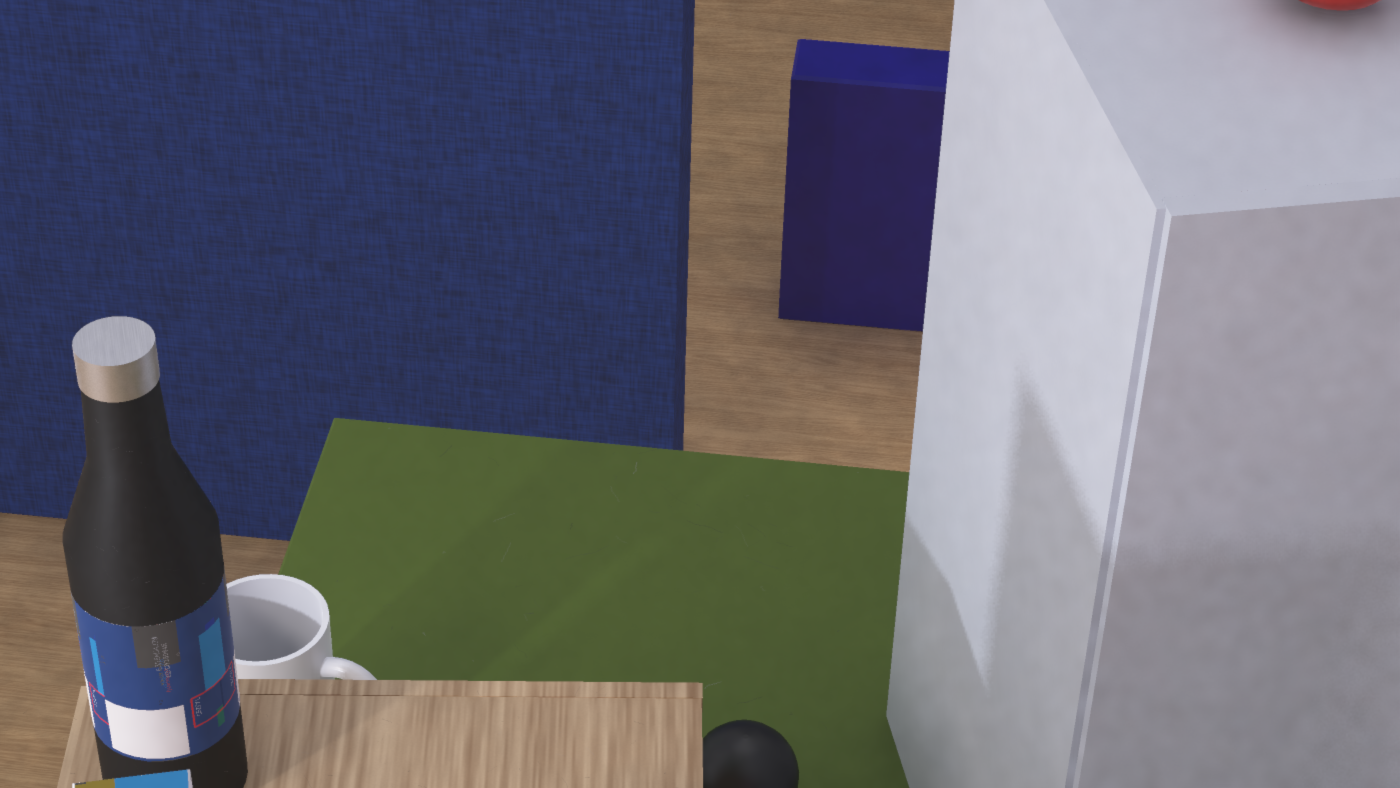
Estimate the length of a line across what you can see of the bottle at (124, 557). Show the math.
True size ≈ 5.8 cm
Edges: (67, 565), (221, 546)
Size in pixels = sqrt((221 - 67)^2 + (565 - 546)^2) = 155 px
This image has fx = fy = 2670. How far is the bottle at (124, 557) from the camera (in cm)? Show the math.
Depth = focal length * true size / size in pixels = 2670 * 5.8 / 155 = 99.9 cm
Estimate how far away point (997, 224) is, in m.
1.133
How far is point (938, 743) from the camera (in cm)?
133.0
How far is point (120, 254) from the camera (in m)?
2.700
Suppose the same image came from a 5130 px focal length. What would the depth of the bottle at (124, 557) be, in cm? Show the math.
Depth = focal length * true size / size in pixels = 5130 * 5.8 / 155 = 192.0 cm
